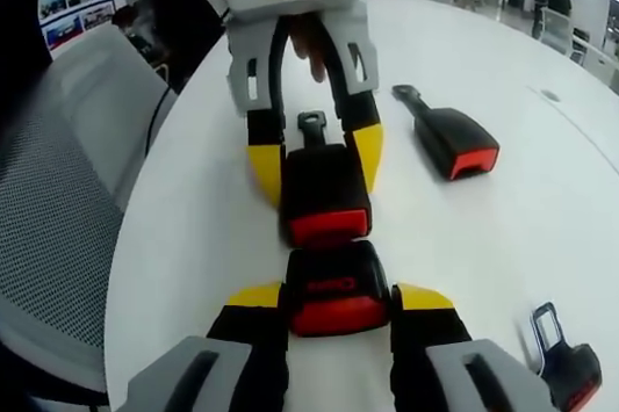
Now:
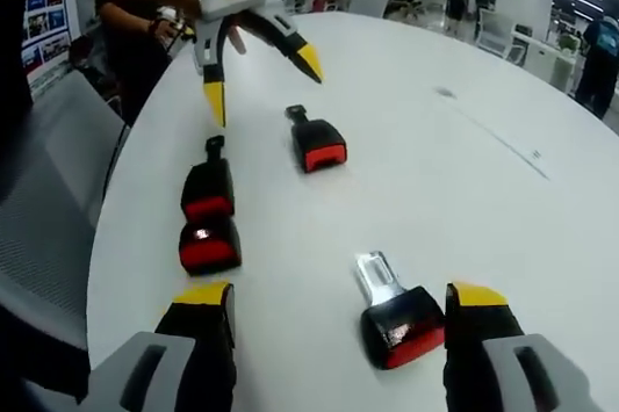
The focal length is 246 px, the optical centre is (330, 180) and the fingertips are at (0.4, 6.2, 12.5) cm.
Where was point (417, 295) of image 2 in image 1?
[585, 354]
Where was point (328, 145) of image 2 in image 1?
[481, 148]
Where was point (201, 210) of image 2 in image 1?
[329, 228]
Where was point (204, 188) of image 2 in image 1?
[317, 190]
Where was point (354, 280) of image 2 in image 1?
[516, 331]
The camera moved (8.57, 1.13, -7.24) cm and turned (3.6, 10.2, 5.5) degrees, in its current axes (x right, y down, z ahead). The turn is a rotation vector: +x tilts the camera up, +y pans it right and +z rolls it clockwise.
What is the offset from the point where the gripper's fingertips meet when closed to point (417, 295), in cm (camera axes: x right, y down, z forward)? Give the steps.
Match in image 1: (585, 354)
Lens distortion: too large to triangulate
Estimated depth ≈ 13.8 cm
Right of the camera ≈ 5.6 cm
Down from the camera ≈ 7.4 cm
Offset = (right, down, depth) - fingertips = (5.6, 7.4, 13.8) - (0.4, 6.2, 12.5) = (5.2, 1.2, 1.3) cm
Would closing now pinch that exact spot? no
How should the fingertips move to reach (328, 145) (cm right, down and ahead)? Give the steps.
Match in image 1: (481, 148)
Lens distortion: too large to triangulate
Estimated depth ≈ 25.4 cm
Right of the camera = (x - centre x) · depth / focal length = (328 - 330) · 25.4 / 246 = -0.2 cm
Down from the camera = (y - centre y) · depth / focal length = (145 - 180) · 25.4 / 246 = -3.6 cm
Offset = (right, down, depth) - fingertips = (-0.2, -3.6, 25.4) - (0.4, 6.2, 12.5) = (-0.6, -9.8, 12.9) cm
Would closing now pinch that exact spot? no
